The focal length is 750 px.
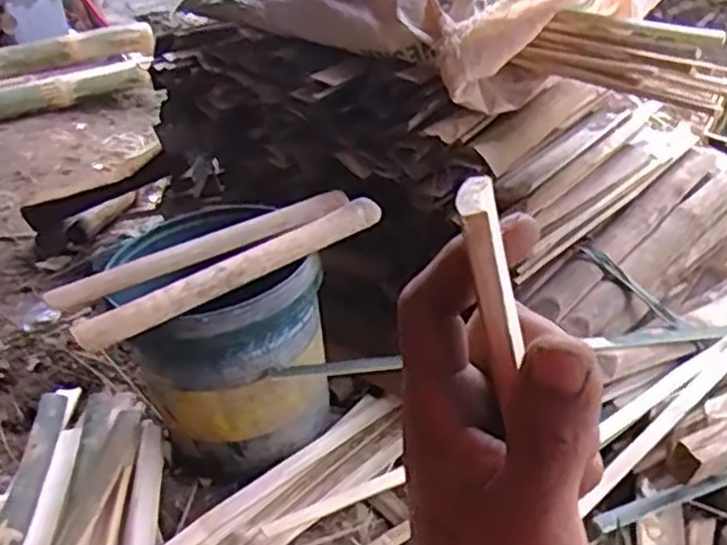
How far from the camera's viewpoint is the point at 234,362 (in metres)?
0.970

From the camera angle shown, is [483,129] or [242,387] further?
[483,129]

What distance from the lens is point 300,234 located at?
3.500 ft

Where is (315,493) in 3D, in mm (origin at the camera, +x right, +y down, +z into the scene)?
(-66, 303, 1028)

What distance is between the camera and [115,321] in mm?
867

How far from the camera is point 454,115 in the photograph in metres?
1.196

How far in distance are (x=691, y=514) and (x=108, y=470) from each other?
0.816m

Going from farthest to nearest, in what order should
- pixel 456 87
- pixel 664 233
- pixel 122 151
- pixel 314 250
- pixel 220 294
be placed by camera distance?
pixel 122 151 → pixel 664 233 → pixel 456 87 → pixel 314 250 → pixel 220 294

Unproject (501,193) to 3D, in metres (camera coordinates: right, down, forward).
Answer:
(0.223, -0.128, 1.212)

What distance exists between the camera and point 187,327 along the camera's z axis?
2.959 feet

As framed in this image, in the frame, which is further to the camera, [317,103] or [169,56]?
[169,56]

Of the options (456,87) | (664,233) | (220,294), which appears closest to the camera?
(220,294)

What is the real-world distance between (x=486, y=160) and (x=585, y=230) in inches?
8.50

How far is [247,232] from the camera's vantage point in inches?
43.35

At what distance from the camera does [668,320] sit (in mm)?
1236

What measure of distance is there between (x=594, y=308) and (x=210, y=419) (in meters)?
0.619

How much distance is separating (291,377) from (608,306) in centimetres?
52.9

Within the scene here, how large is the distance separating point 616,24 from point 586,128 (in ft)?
0.660

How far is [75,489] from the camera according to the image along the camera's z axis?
1.026m

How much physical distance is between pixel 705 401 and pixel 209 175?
1.127 m

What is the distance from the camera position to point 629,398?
1134 millimetres

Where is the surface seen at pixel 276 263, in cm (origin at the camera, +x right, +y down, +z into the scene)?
(-11.7, -1.3, 100.3)

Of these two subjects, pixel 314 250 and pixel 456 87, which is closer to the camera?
pixel 314 250
